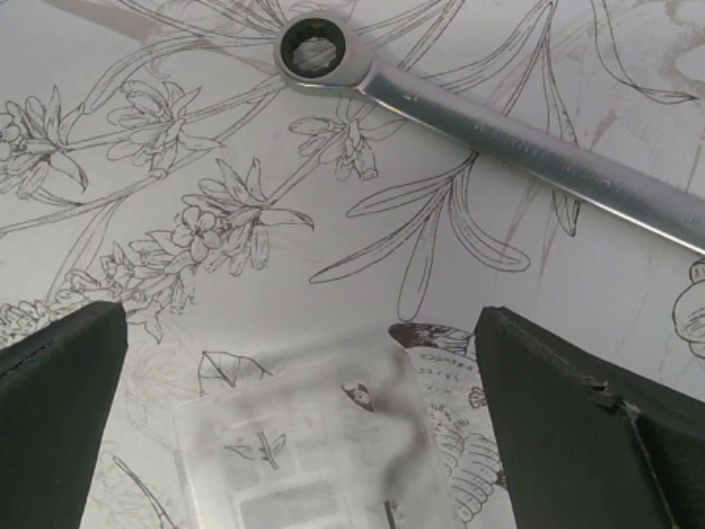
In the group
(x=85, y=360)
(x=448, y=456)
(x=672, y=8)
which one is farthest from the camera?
(x=672, y=8)

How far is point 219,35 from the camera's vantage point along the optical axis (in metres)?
0.256

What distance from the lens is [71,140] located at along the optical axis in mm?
253

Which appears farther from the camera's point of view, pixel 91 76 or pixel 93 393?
pixel 91 76

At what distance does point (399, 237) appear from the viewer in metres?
0.238

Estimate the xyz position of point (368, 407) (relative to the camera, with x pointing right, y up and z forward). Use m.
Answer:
(0.005, -0.052, 0.230)

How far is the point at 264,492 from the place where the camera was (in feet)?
0.744

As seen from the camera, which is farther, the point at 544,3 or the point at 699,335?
the point at 544,3

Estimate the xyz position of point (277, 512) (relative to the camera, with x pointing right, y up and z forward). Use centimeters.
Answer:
(-2.8, -9.0, 22.6)

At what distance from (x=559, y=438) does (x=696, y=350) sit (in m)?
0.148

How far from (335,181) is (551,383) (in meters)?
0.150

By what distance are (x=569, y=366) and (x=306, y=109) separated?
17.2 centimetres

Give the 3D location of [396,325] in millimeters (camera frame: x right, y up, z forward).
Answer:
(16, -23, 233)

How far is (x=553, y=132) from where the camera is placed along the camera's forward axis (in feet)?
0.790

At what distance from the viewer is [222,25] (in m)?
0.256

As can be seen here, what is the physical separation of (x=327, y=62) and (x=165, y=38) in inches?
2.82

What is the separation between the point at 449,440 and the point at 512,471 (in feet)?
0.325

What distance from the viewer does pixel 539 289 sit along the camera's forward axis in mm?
232

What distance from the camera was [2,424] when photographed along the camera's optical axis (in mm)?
88

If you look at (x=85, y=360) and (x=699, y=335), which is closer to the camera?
(x=85, y=360)

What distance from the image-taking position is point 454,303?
233 millimetres

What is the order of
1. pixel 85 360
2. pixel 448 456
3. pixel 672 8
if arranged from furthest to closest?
pixel 672 8, pixel 448 456, pixel 85 360

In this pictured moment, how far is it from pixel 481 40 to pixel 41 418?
0.215 metres
